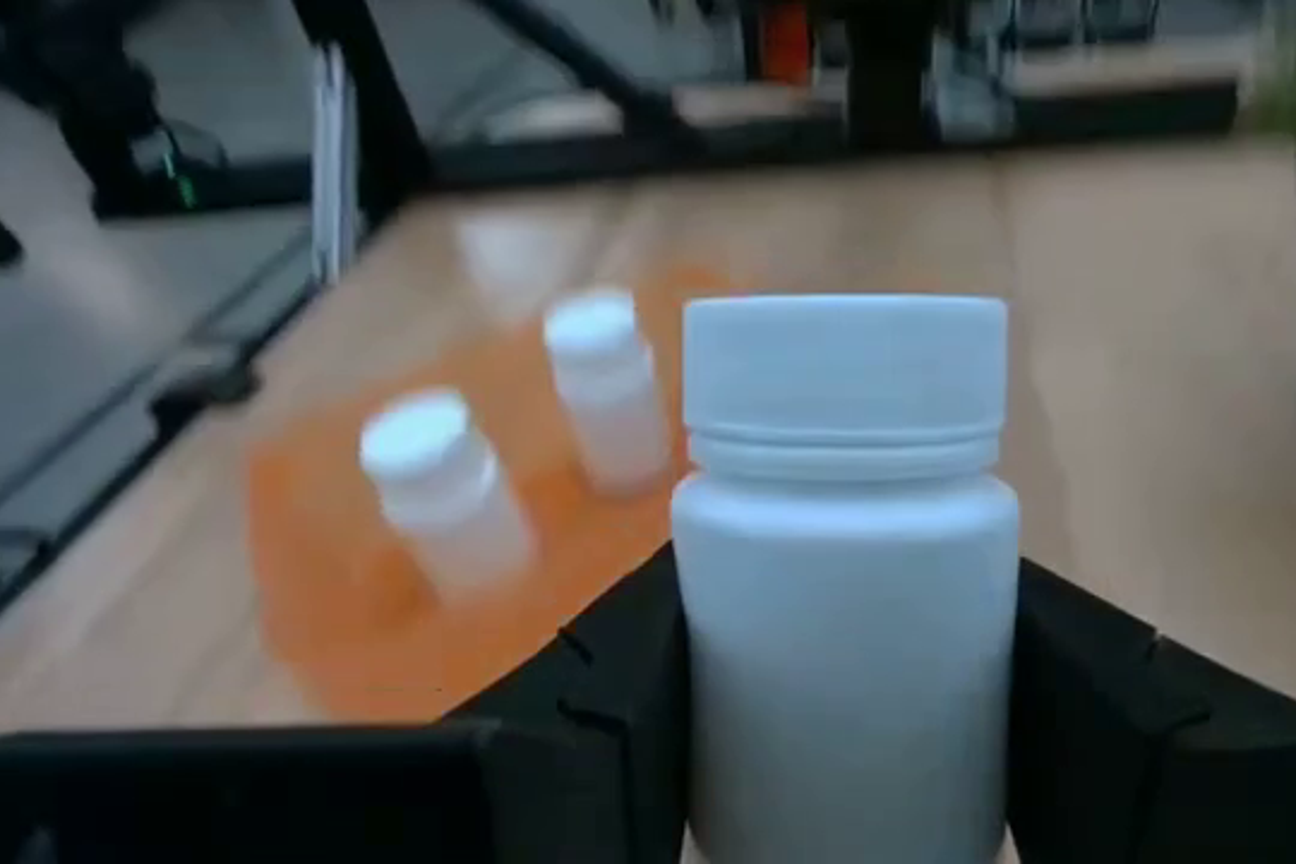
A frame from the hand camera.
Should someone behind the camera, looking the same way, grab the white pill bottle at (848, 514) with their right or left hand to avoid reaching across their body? right
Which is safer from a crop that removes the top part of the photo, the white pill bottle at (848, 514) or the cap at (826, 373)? the white pill bottle
